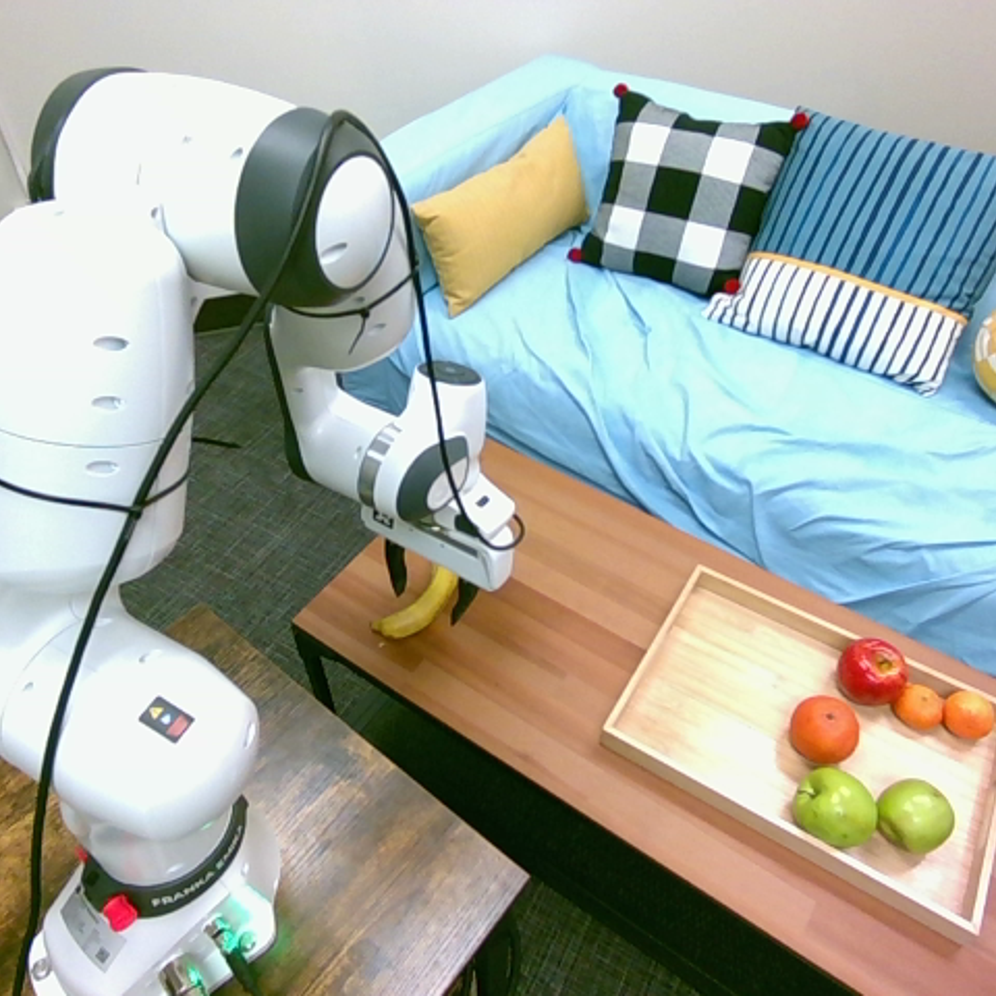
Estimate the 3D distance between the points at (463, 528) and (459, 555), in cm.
5.8
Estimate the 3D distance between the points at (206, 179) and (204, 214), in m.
0.018
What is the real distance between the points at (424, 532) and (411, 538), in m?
0.025
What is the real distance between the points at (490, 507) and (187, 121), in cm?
55.9
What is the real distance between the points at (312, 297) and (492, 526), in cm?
49.2
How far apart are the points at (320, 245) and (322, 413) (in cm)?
39.6
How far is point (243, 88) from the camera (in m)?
0.474
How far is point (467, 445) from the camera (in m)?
0.851
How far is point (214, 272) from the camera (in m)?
0.485
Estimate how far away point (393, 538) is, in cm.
103.8
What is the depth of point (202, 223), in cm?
45.2
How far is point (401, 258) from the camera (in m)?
0.593
